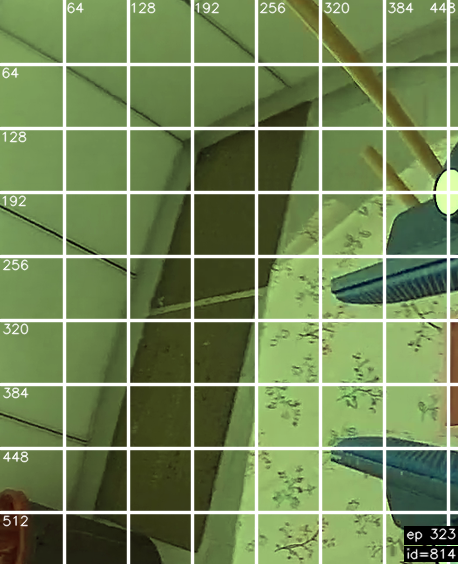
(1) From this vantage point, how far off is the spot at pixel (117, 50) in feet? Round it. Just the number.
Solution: 4
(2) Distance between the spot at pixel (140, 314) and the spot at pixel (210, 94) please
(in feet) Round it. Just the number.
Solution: 2
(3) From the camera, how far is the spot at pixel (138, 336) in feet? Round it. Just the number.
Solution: 4
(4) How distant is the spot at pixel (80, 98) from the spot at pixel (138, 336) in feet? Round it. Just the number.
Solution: 2
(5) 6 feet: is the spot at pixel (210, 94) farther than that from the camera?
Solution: nope
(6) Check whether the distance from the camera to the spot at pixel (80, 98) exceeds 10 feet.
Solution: nope
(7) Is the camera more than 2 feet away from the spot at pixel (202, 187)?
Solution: yep
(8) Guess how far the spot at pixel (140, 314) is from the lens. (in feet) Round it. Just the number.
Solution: 4
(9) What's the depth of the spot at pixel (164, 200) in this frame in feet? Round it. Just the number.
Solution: 4
